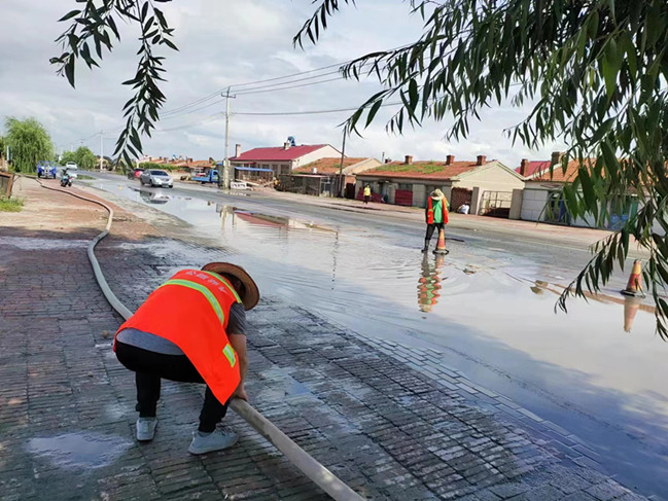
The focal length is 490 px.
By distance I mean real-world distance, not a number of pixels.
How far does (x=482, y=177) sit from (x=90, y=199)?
2916 centimetres

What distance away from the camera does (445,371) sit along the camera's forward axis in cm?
472

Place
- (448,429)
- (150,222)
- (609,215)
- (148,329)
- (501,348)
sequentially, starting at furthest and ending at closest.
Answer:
(150,222), (501,348), (448,429), (148,329), (609,215)

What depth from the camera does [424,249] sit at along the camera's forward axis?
42.9ft

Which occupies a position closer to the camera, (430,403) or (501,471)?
(501,471)

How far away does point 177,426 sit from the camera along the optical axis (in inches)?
130

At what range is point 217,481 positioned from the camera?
2743 millimetres

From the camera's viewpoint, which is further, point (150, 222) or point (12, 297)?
point (150, 222)

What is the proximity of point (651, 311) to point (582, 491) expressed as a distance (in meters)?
6.26

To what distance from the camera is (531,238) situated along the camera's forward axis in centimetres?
2013

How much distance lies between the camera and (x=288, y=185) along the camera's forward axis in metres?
54.6

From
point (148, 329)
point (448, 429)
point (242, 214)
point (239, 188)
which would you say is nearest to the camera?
point (148, 329)

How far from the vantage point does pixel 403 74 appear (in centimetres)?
206

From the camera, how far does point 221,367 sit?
9.09 ft

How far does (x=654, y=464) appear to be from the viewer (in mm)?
3377

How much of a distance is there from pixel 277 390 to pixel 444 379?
156 cm

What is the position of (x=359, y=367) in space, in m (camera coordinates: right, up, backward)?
(0.24, -1.09, -4.60)

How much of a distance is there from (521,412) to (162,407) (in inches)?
109

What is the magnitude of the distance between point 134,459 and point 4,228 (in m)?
11.4

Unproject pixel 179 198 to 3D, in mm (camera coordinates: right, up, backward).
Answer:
(-9365, 3184, -30025)

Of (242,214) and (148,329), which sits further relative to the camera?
(242,214)

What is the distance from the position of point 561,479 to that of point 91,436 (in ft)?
9.60

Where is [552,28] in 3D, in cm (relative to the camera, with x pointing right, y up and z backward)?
(96, 98, -217)
